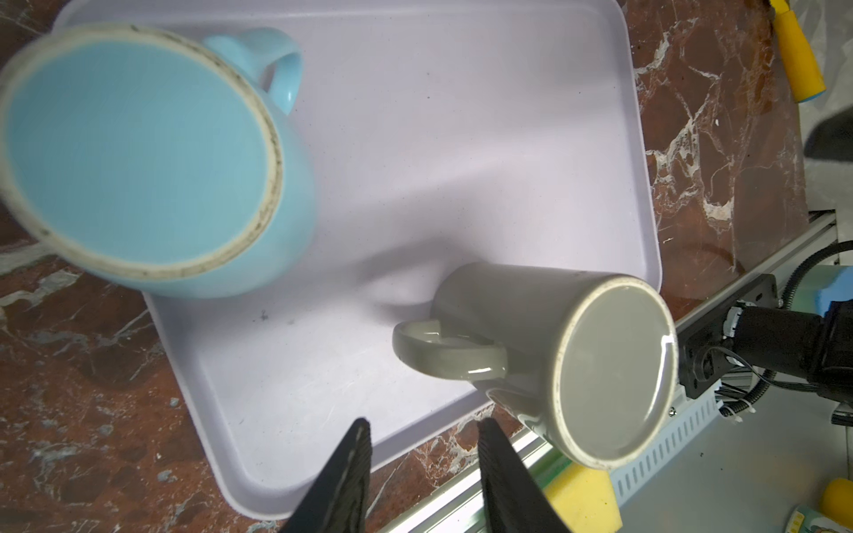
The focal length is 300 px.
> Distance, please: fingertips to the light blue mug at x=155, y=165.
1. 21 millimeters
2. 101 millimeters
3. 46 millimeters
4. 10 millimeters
2. 101 millimeters
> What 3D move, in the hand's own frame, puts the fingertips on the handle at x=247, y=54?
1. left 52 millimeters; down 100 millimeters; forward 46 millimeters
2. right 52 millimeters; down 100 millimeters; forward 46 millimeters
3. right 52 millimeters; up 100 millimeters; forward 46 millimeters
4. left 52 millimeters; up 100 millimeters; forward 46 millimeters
4. left 52 millimeters; up 100 millimeters; forward 46 millimeters
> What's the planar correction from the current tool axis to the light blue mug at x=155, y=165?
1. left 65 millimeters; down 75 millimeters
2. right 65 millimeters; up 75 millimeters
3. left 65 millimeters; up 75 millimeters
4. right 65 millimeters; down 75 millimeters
3. left 65 millimeters; up 75 millimeters
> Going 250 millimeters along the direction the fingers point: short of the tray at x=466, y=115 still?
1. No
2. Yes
1. No
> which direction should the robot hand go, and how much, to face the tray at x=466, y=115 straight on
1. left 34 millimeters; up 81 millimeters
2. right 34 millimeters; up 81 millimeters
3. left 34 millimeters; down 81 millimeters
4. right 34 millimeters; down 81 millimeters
2. right 34 millimeters; up 81 millimeters
